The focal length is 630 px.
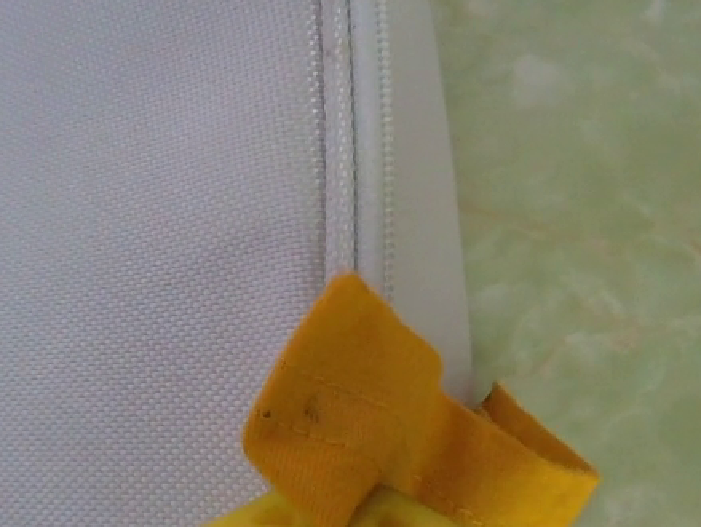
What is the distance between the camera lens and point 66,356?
0.13 m

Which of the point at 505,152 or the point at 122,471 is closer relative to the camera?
the point at 122,471

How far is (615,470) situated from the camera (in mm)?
201

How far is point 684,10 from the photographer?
229 mm

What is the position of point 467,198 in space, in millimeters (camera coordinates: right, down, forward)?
(41, -23, 227)

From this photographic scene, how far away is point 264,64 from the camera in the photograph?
0.13 meters

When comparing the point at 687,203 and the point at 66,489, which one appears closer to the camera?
the point at 66,489

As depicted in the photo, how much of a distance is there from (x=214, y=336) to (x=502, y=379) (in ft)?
0.41

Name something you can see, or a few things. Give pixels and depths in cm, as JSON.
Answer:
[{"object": "case", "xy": [72, 222], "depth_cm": 13.6}]

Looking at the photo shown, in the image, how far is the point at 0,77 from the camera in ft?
0.50

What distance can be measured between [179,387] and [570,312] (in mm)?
143

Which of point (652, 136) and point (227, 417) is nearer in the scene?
point (227, 417)

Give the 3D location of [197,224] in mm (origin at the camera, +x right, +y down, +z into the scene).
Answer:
(-31, -8, 125)

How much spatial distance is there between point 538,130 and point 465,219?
41 millimetres

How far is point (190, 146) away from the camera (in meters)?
0.13

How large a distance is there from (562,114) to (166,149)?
0.498 feet

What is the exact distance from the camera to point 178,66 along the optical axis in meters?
0.14

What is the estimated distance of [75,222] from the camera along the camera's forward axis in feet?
0.45
